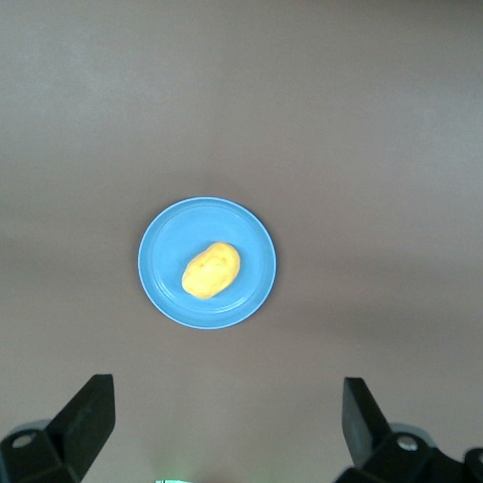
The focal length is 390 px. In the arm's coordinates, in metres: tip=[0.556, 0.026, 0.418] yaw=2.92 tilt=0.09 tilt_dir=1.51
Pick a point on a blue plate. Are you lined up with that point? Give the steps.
Blue plate: at (191, 223)
Where the gripper would land: (243, 227)
Offset right in the image ≈ -0.075 m
Offset up in the image ≈ 0.006 m
Image right, in the arm's axes = (cos(yaw), sin(yaw)) = (cos(2.92), sin(2.92)) = (-0.976, 0.220)
Image up, in the arm's axes = (-sin(yaw), cos(yaw)) = (-0.220, -0.976)
Move = offset right × image right + offset up × image up = -0.075 × (-0.976, 0.220) + 0.006 × (-0.220, -0.976) = (0.072, -0.022) m
New position = tip + move = (0.556, 0.026) + (0.072, -0.022) = (0.628, 0.004) m
Distance to move = √(0.072² + (-0.022)²) = 0.075 m
Lined up (within 0.02 m)? 0.075 ≥ 0.02, so no
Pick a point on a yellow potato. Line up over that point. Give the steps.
Yellow potato: at (213, 269)
Where the gripper would land: (243, 227)
Offset right in the image ≈ -0.041 m
Offset up in the image ≈ -0.052 m
Image right, in the arm's axes = (cos(yaw), sin(yaw)) = (cos(2.92), sin(2.92)) = (-0.976, 0.220)
Image up, in the arm's axes = (-sin(yaw), cos(yaw)) = (-0.220, -0.976)
Move = offset right × image right + offset up × image up = -0.041 × (-0.976, 0.220) + (-0.052) × (-0.220, -0.976) = (0.051, 0.042) m
New position = tip + move = (0.556, 0.026) + (0.051, 0.042) = (0.607, 0.068) m
Distance to move = √(0.051² + 0.042²) = 0.066 m
Lined up before the move (within 0.02 m)? 0.066 ≥ 0.02, so no
